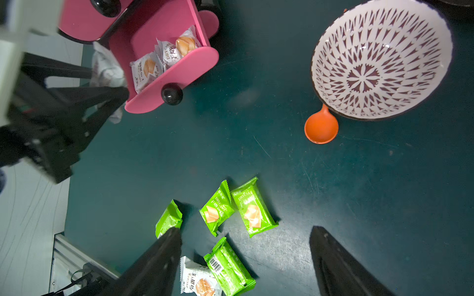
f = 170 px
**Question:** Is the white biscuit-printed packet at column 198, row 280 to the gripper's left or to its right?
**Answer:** Left

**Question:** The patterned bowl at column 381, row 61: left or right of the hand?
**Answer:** Right

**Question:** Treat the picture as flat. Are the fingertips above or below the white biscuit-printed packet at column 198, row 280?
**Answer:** Above

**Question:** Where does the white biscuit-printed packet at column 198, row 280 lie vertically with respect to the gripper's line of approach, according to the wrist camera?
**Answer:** 231 mm down

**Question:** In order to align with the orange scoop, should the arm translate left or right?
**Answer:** Right

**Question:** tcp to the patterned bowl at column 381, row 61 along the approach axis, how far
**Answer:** 155 mm

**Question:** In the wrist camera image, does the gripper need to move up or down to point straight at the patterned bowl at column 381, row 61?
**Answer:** Up

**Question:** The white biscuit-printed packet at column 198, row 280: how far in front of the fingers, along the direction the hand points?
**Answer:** 94 mm

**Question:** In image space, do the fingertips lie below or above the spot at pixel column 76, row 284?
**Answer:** Above

